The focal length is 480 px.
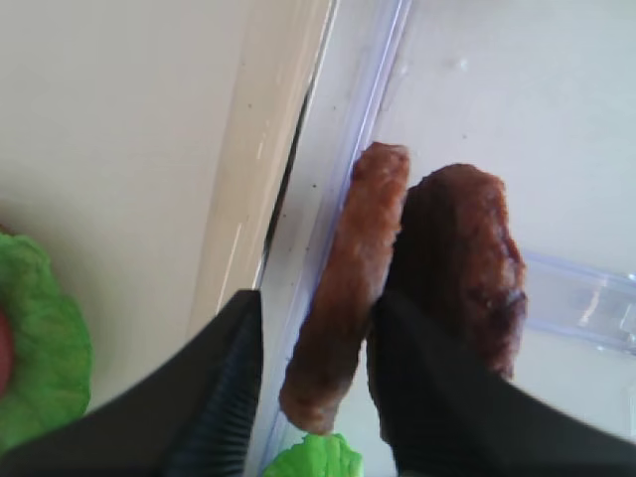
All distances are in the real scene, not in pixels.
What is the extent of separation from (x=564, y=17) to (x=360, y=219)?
5.52 inches

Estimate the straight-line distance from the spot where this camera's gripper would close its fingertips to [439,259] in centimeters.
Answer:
3.7

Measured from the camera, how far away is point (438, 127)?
0.648ft

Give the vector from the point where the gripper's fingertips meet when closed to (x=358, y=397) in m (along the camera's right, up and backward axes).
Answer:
(0.018, -0.055, -0.101)

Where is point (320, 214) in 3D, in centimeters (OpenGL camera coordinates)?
(0.0, 0.4, -20.2)

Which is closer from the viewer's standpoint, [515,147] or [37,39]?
[37,39]

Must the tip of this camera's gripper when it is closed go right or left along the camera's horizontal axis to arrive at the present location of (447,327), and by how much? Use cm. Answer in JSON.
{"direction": "right", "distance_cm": 3.2}

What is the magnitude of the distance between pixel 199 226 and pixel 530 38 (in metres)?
0.150

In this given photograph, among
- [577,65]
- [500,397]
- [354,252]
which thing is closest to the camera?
[500,397]

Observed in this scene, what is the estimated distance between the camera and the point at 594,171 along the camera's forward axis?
0.678 ft

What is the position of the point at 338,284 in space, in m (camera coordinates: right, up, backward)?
(0.004, -0.014, -0.110)

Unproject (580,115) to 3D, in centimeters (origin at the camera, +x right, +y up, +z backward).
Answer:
(10.7, 4.4, -20.1)

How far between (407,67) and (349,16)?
0.097 feet

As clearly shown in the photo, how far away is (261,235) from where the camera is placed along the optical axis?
19.9 cm

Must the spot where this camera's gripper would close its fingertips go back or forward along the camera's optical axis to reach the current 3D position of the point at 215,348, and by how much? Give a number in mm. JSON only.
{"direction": "back", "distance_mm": 34}

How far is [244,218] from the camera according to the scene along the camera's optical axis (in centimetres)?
19.6

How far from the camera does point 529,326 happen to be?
221 mm

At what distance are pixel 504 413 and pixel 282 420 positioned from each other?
17.3 cm

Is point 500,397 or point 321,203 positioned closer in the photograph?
point 500,397

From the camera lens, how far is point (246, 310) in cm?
10.5

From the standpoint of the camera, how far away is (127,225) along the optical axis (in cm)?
19.2

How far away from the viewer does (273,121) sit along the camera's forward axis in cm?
18.8

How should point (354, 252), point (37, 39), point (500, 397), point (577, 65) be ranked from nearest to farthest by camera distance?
1. point (500, 397)
2. point (354, 252)
3. point (37, 39)
4. point (577, 65)

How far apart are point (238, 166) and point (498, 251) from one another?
0.109 m

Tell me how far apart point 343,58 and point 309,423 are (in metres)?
0.132

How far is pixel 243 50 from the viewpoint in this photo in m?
0.181

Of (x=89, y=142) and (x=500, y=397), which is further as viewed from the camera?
(x=89, y=142)
